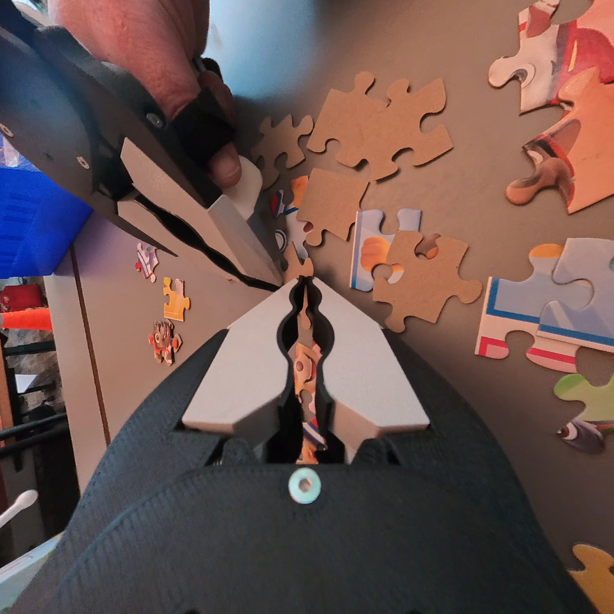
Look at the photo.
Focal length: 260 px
| measured distance the surface at x=209, y=318 to the surface at x=45, y=388 | 403.9 centimeters. |
| the surface at x=276, y=444 observed depth | 17.4 centimeters. |
| nearest to cam (the surface at x=209, y=318|the surface at x=378, y=167) | The surface at x=378, y=167. |
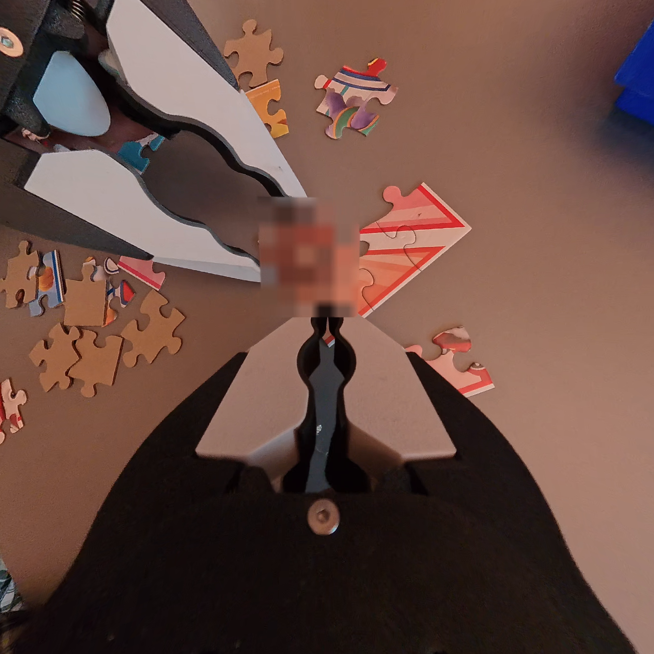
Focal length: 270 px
| measured distance the surface at x=184, y=308 to the surface at x=125, y=70 | 11.6 centimeters. |
| the surface at x=184, y=308 observed depth | 17.8 centimeters. |
| nearest to cam (the surface at x=57, y=325|the surface at x=125, y=70) | The surface at x=125, y=70. |
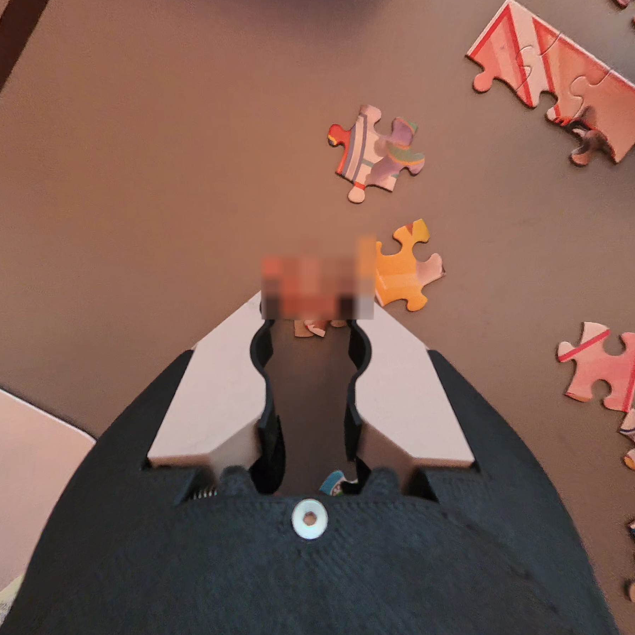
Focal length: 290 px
| measured distance the surface at x=313, y=79 to the surface at x=266, y=356 | 15.3 centimeters. |
| the surface at x=313, y=79 observed depth | 15.7 centimeters. |
| nearest to cam (the surface at x=266, y=356|the surface at x=119, y=107) | The surface at x=266, y=356. |
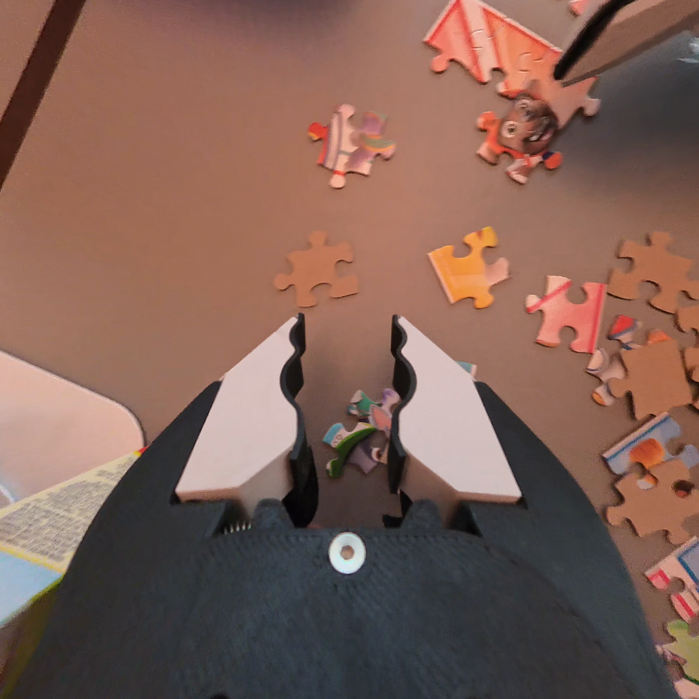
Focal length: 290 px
| measured distance the surface at x=648, y=190 to the surface at x=4, y=75 | 40.9 centimeters. |
| the surface at x=417, y=394 observed depth | 8.7 centimeters. |
| nearest to cam (the surface at x=83, y=165|the surface at x=287, y=413) | The surface at x=287, y=413. |
